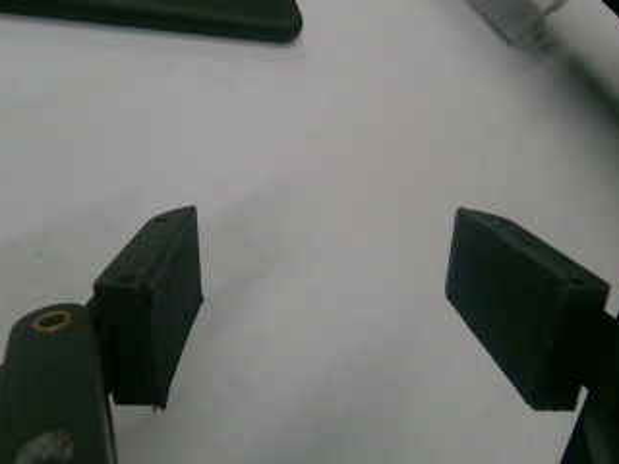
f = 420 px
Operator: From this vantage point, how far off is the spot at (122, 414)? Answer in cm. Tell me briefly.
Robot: Looks like 11.8 centimetres.
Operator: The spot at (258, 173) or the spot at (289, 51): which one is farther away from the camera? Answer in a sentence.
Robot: The spot at (289, 51) lies farther out.
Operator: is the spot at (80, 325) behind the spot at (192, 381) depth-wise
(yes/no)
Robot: no
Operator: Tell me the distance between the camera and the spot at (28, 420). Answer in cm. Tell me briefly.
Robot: Around 4.7 centimetres.
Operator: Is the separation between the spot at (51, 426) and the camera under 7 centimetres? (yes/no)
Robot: yes
